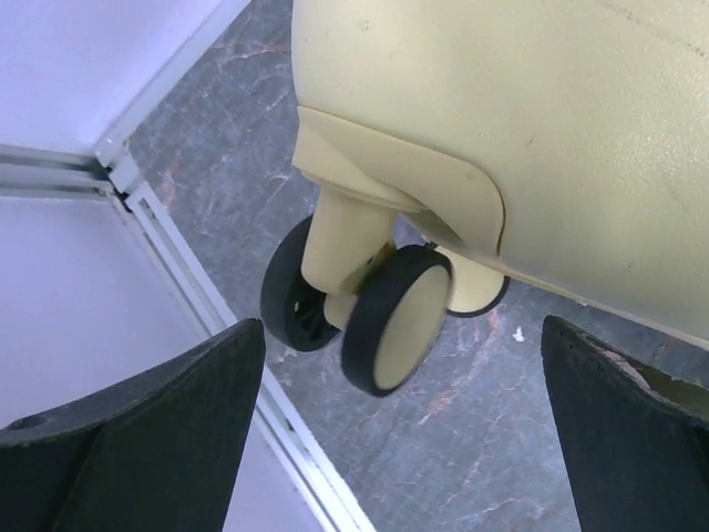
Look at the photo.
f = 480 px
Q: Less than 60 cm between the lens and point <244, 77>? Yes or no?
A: Yes.
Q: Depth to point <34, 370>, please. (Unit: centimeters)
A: 34.5
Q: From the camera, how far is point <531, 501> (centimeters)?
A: 32.3
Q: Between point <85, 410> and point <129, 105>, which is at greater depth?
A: point <129, 105>
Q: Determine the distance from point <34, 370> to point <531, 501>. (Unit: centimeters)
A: 35.2
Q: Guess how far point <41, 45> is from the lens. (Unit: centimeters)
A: 35.3
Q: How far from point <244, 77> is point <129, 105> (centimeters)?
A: 12.0
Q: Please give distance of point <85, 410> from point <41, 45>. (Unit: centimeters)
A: 36.1
